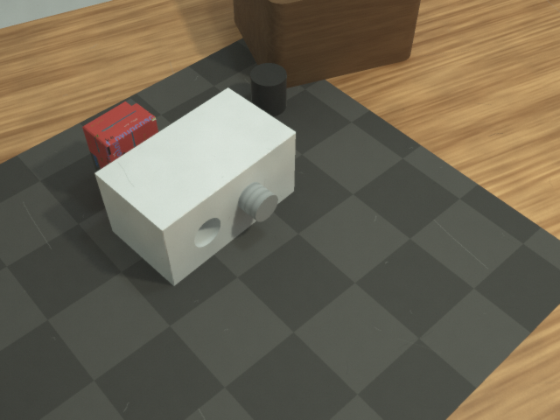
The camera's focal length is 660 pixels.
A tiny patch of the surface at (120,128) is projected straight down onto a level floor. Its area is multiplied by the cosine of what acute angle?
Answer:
0°
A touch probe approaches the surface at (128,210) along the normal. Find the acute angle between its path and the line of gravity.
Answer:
90°
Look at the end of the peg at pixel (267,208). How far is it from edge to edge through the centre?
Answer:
2.0 centimeters
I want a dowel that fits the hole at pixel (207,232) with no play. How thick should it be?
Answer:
2.2 centimeters
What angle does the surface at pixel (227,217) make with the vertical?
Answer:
0°
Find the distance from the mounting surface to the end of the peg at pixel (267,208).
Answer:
1.6 centimeters
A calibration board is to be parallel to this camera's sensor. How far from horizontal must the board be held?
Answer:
40°
